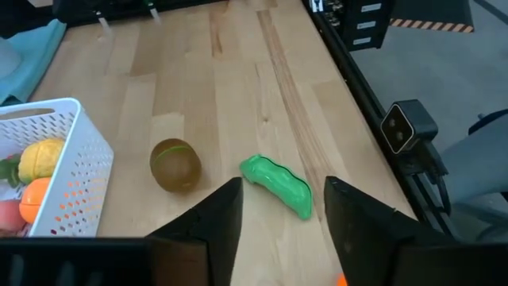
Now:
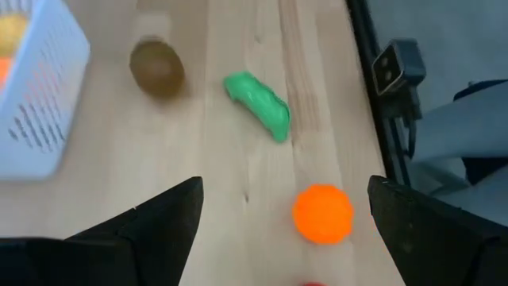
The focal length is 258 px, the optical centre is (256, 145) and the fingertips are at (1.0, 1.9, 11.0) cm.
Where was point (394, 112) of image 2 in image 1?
[415, 169]
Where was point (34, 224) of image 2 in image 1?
out of view
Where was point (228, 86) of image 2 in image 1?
[245, 171]
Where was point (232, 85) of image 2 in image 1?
[248, 169]
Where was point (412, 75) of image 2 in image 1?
[424, 132]
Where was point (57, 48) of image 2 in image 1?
[85, 164]
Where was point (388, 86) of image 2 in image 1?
[403, 145]
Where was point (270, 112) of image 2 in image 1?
[290, 190]
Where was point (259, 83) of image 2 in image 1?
[274, 163]
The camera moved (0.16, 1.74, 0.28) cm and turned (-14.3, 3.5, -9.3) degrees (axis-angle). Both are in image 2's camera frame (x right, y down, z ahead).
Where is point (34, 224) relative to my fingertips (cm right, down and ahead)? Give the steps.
Match in image 1: out of view, so can't triangulate
Depth by eye ≈ 21.9 cm
Right of the camera ≈ -19.1 cm
Down from the camera ≈ 6.8 cm
From the fingertips = (right, down, depth) − fingertips = (-19.1, 6.8, 21.9) − (1.0, 1.9, 11.0) = (-20.1, 4.9, 10.9) cm
Is that point where the fingertips would close? no
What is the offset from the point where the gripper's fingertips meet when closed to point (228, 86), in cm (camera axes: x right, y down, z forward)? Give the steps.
Match in image 1: (245, 171)
Lens distortion: small
Corrected for the turn = (245, 171) rotated by (14.3, -3.5, 9.3) degrees = (230, 103)
Shift in y = 103 − 86 = 17 px
Pixels from centre = 103 − 145 = -42 px
Depth = (focal length × move down − pixels from centre × move ahead) ÷ shift = (258 × 1.74 − (-42) × 0.28) ÷ 17 = (448.92 − (-11.76)) ÷ 17 = 460.68 ÷ 17 = 27.1 cm
Right of the camera = (x − centre x) × depth ÷ focal length = (228 − 256) × 27.1 ÷ 258 = -2.9 cm
Down from the camera = (y − centre y) × depth ÷ focal length = (86 − 145) × 27.1 ÷ 258 = -6.2 cm
From the fingertips = (right, down, depth) − fingertips = (-2.9, -6.2, 27.1) − (1.0, 1.9, 11.0) = (-3.9, -8.1, 16.1) cm
Is that point where the fingertips would close? no
